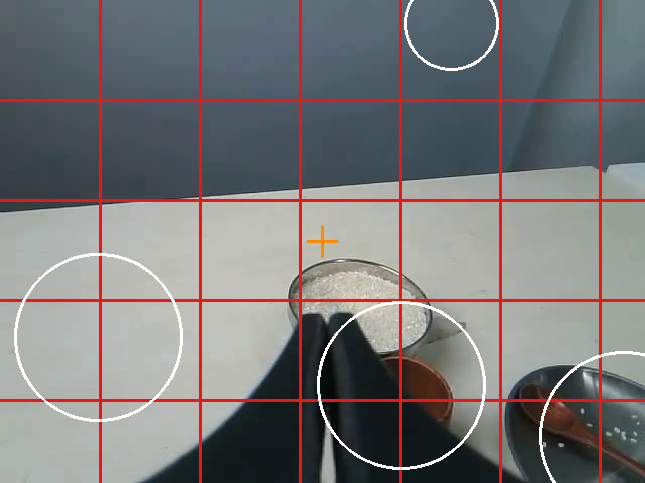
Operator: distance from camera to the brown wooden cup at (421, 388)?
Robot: approx. 40.4 cm
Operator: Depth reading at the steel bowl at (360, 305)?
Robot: approx. 50.5 cm
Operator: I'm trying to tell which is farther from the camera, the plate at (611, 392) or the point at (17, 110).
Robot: the point at (17, 110)
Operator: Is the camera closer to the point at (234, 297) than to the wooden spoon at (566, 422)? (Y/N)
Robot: N
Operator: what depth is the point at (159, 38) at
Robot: approx. 81.7 cm
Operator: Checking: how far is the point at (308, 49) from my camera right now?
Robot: approx. 89.6 cm
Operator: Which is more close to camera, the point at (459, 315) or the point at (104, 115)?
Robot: the point at (459, 315)
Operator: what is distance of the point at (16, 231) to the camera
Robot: approx. 62.6 cm
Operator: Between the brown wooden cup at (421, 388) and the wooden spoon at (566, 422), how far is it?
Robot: approx. 15.8 cm
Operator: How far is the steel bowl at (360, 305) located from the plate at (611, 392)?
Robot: approx. 25.4 cm
